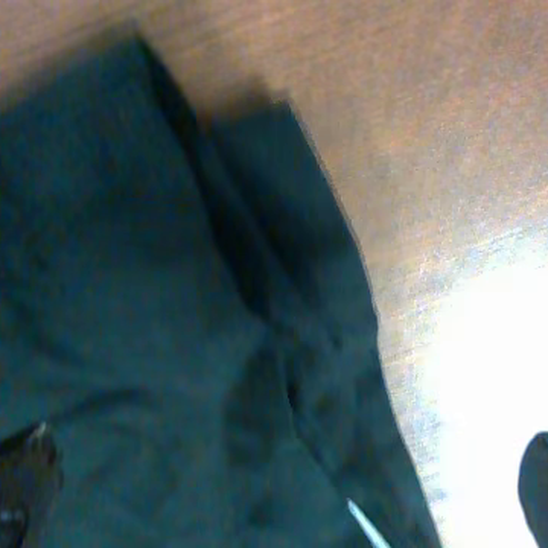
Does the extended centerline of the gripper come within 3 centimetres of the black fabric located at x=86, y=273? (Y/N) N
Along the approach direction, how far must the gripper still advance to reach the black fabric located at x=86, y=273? 7.3 centimetres
